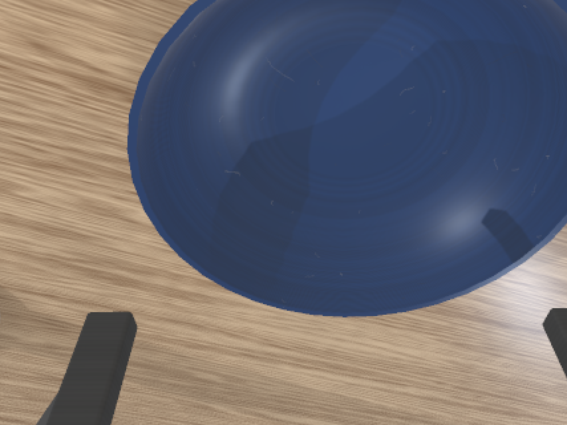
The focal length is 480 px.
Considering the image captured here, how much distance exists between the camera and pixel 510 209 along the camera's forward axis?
0.196 meters

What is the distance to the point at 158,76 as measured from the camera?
0.148m

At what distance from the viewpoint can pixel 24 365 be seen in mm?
357

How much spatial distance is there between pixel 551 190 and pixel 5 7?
8.47 inches

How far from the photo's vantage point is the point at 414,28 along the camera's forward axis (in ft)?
0.557

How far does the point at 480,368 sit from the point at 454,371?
17mm

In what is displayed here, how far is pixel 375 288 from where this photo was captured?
224 millimetres

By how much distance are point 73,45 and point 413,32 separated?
130 mm

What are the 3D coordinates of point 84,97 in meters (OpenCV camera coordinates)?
(-0.084, -0.048, 0.199)

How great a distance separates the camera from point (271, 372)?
1.163 ft

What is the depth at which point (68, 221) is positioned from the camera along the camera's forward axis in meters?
0.251

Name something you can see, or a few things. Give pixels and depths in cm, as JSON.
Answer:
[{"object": "bowl", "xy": [371, 122], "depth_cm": 19.9}]

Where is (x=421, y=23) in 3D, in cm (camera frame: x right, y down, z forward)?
(4.9, -6.8, 16.7)

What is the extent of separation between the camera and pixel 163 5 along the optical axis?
17.1cm
